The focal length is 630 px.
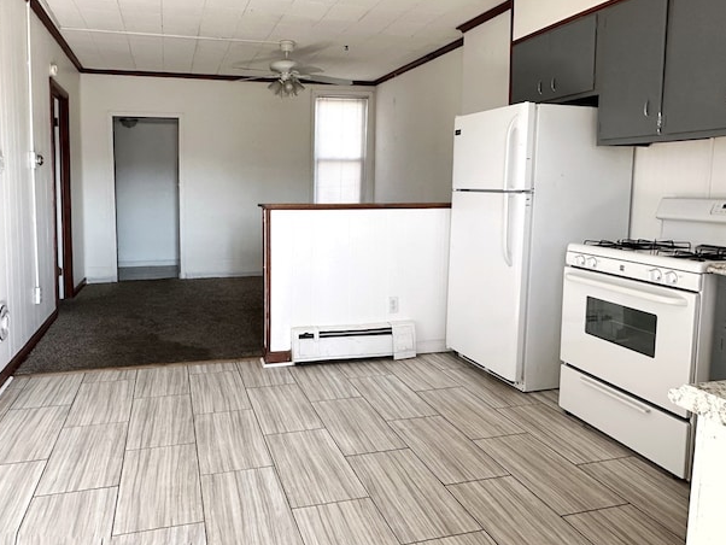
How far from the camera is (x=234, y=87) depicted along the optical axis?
7885 millimetres

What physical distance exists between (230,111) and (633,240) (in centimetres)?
569

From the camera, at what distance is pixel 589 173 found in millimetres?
3651

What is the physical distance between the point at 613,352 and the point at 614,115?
1.30 metres

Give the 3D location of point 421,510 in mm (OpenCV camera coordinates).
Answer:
(227, 923, 2447)

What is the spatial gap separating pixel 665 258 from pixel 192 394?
8.64ft

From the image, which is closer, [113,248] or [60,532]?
[60,532]

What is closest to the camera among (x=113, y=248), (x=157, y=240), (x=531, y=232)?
(x=531, y=232)

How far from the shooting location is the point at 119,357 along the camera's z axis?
4.42m

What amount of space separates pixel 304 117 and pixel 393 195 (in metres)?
1.72

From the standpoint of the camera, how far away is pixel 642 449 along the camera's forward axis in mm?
2875

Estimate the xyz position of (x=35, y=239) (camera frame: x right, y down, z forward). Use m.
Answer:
(-2.42, -0.25, 4.66)

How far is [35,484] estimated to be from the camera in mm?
2605

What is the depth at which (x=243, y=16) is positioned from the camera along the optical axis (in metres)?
5.00

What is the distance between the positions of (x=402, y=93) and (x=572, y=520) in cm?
573

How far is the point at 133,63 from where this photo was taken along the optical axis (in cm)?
705

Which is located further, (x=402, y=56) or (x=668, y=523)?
(x=402, y=56)

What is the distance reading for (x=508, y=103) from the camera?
181 inches

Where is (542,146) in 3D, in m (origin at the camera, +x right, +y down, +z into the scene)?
(1.02, -0.71, 3.55)

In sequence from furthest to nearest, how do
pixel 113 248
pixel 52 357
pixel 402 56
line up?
pixel 113 248 > pixel 402 56 > pixel 52 357

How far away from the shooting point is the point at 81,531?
2265 mm

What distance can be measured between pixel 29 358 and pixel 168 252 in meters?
5.05

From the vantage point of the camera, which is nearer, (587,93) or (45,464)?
(45,464)
